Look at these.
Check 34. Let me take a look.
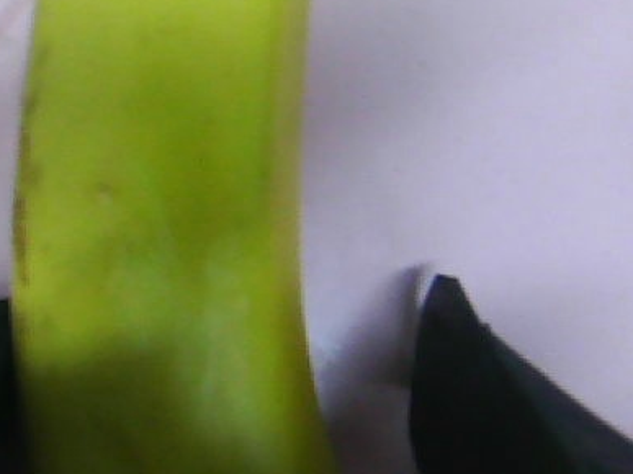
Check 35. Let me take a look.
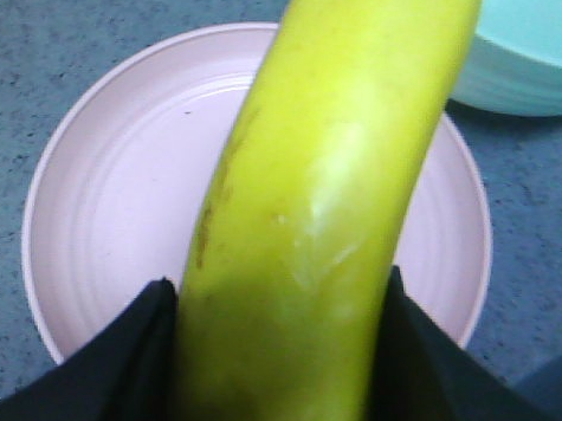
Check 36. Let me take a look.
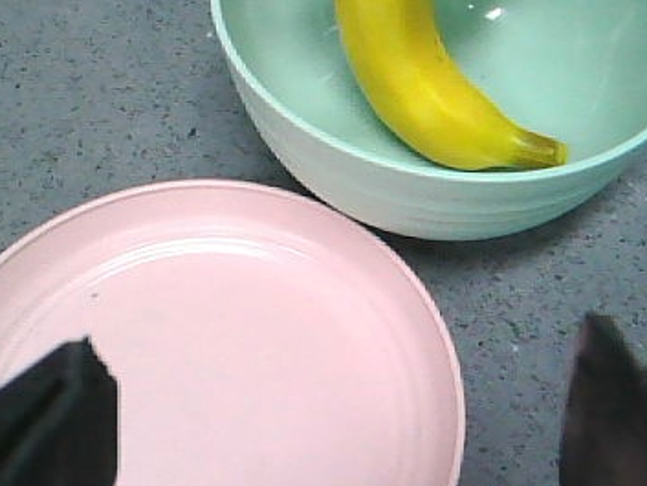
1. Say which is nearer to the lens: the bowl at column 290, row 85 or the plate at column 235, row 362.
The plate
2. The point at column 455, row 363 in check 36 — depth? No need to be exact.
34 cm
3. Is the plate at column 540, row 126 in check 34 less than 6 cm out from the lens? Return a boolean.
False
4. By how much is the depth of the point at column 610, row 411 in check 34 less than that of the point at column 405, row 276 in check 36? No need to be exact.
21 cm
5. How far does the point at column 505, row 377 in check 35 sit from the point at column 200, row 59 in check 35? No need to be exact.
20 cm
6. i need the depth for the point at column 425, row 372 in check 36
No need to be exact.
34 cm
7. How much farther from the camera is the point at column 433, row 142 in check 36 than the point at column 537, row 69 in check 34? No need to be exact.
23 cm
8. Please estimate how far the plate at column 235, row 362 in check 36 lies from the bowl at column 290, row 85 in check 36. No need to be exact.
13 cm
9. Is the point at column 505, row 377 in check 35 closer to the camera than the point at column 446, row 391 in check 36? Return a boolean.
True
